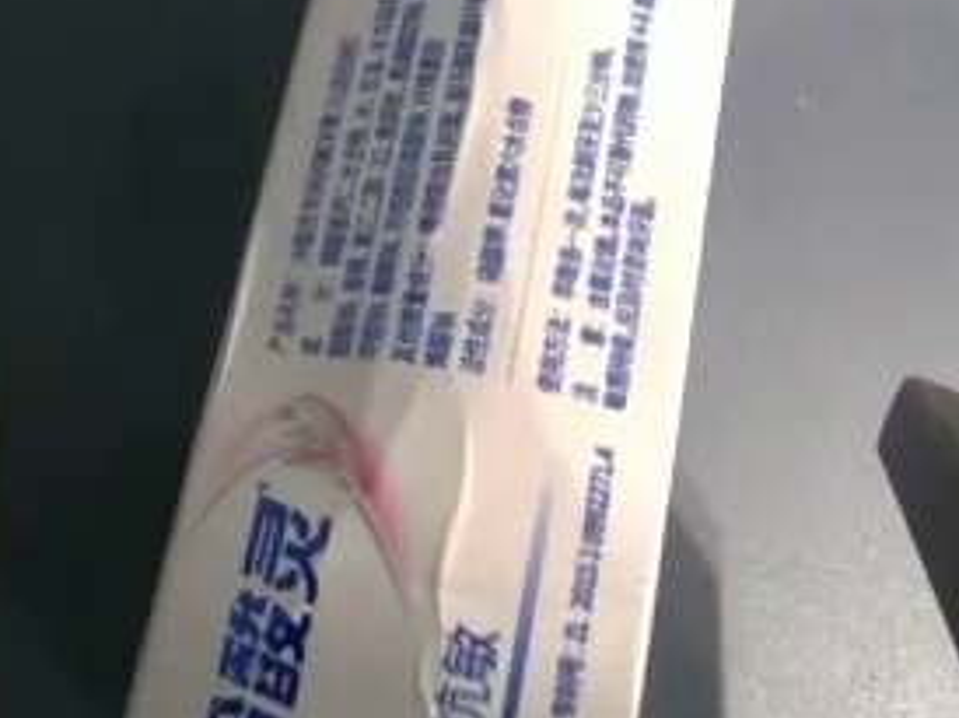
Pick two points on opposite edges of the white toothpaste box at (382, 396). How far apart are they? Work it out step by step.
Actual size ≈ 4.1 cm
Endpoints: (217, 373), (674, 437)
Size in pixels = √((674 - 217)² + (437 - 373)²) = 461 px
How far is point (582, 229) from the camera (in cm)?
10.2
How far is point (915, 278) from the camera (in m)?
0.161
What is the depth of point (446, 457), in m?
0.095
